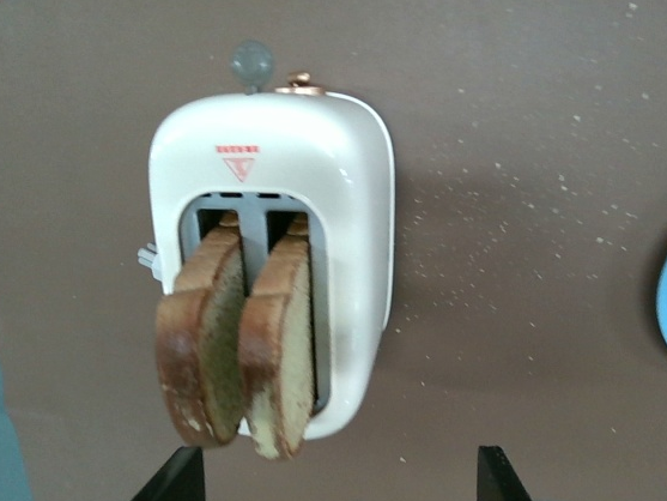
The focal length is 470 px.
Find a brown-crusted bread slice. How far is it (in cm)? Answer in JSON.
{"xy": [276, 323], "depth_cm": 21.0}
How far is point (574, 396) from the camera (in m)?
0.455
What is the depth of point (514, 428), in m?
0.476
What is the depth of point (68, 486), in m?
0.589
